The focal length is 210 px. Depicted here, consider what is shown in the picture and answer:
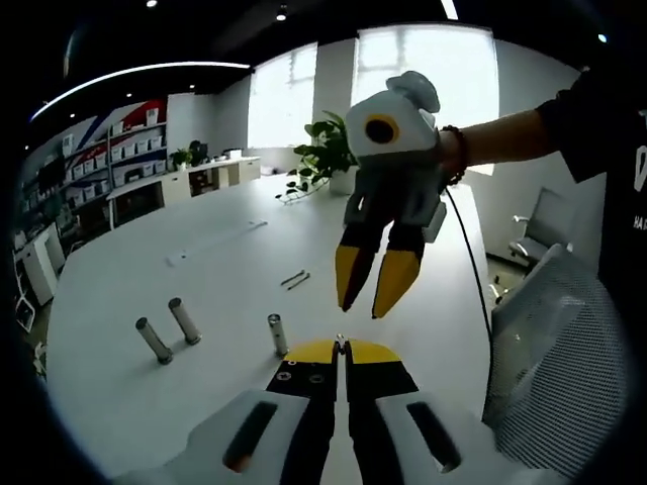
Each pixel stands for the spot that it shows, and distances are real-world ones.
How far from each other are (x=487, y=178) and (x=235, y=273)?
2391mm

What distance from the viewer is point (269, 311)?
0.289 meters

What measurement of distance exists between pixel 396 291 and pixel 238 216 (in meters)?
0.620

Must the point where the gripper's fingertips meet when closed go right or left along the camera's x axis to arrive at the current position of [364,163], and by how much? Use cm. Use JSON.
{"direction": "right", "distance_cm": 2.1}

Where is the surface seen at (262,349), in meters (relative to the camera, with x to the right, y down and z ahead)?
(-0.092, 0.126, 0.230)

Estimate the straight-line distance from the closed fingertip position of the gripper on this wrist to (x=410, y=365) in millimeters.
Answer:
156

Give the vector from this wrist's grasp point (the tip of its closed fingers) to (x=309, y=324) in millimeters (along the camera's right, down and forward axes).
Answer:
(-40, 47, 158)

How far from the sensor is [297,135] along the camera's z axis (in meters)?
3.123

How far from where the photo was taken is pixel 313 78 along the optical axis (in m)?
2.567

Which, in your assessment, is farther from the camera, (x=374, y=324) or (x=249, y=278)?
(x=249, y=278)

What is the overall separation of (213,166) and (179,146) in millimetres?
2210

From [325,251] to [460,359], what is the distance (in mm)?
332

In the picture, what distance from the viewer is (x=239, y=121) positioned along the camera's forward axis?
12.101 ft

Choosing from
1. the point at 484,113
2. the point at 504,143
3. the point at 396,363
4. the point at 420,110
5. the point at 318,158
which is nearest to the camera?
the point at 396,363

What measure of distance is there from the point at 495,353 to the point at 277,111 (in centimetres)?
410.1

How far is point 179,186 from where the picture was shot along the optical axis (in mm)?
2089

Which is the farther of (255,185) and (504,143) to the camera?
(255,185)

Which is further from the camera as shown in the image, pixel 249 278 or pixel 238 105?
pixel 238 105

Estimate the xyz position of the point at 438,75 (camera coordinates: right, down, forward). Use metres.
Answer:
(1.126, -1.910, 1.611)

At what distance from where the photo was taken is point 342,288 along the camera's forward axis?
0.155m

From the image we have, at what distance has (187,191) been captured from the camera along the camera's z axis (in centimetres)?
220.2

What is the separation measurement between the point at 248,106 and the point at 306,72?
1.595 meters

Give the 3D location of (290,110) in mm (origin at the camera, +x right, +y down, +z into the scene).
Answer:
(-785, -2281, 3017)

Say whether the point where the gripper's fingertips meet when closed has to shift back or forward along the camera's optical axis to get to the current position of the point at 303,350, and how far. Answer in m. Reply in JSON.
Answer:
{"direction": "back", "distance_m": 0.020}

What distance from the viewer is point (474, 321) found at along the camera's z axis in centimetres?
27.1

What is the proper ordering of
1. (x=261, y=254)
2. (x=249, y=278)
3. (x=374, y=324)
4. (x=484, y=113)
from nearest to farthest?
1. (x=374, y=324)
2. (x=249, y=278)
3. (x=261, y=254)
4. (x=484, y=113)

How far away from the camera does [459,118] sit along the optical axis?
5.624ft
